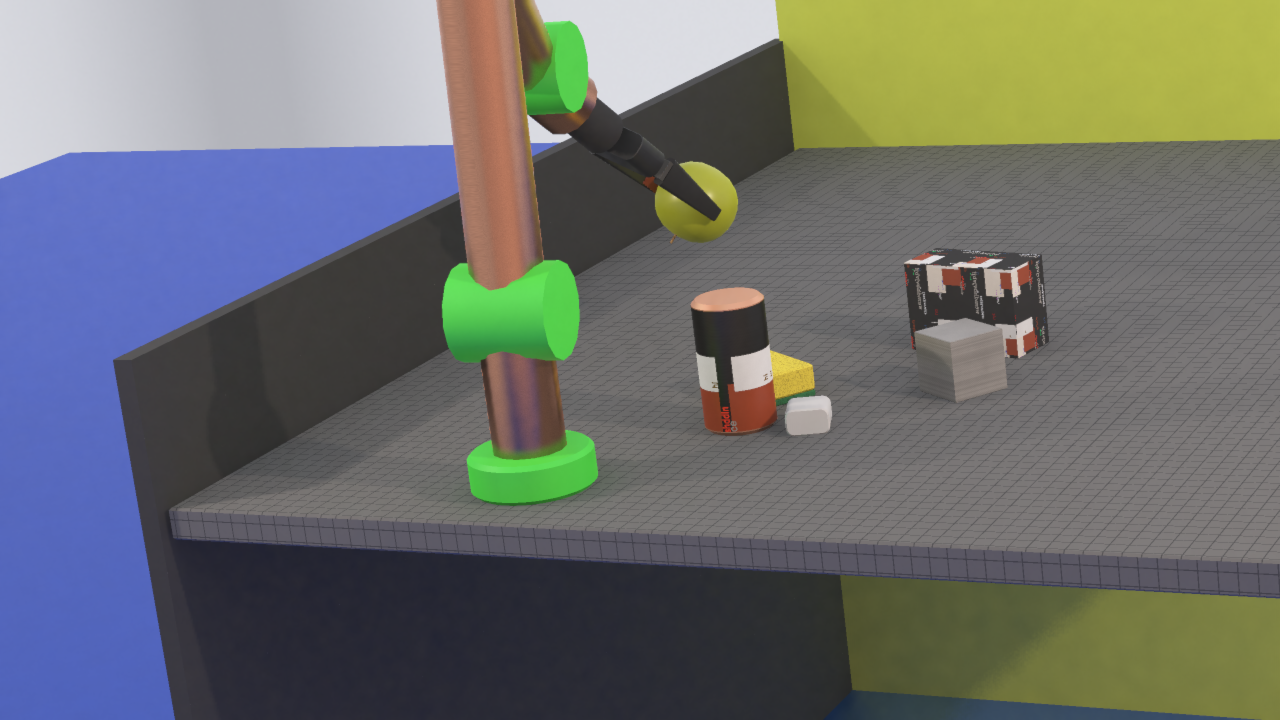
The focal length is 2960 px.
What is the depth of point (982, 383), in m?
2.68
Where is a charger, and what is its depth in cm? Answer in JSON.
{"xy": [808, 416], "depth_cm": 262.2}
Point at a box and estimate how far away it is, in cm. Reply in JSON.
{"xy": [980, 294], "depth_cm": 278.8}
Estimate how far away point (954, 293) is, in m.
2.81
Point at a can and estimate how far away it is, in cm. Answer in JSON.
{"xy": [734, 361], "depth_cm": 262.9}
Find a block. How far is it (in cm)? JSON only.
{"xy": [961, 360], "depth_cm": 266.3}
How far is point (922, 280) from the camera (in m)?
2.83
